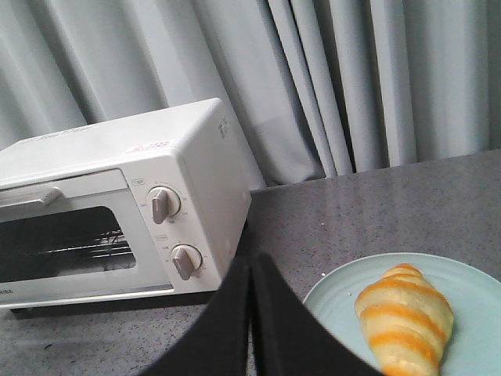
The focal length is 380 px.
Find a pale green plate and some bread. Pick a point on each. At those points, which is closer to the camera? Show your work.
Pale green plate: pixel (472, 291), depth ≈ 37.8 cm
Bread: pixel (405, 317), depth ≈ 32.9 cm
Compare the depths: 32.9 < 37.8
Closer: bread
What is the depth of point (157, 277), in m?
0.465
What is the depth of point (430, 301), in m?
0.340
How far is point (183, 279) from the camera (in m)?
0.427
